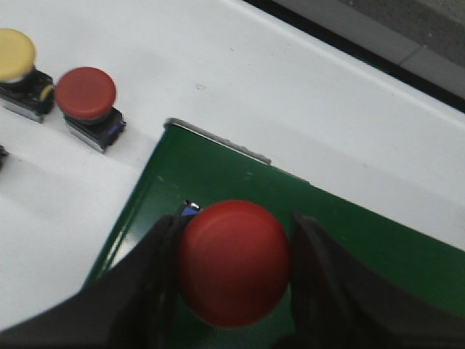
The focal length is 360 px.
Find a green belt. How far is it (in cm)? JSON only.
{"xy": [363, 248], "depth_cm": 25.1}
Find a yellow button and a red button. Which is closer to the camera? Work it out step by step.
Yellow button: pixel (14, 54), depth ≈ 23.0 cm
Red button: pixel (232, 265), depth ≈ 11.0 cm
Compare the depths: 11.0 < 23.0
Closer: red button
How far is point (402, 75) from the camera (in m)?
0.395
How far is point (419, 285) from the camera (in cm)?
25.3
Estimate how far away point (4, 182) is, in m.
0.275
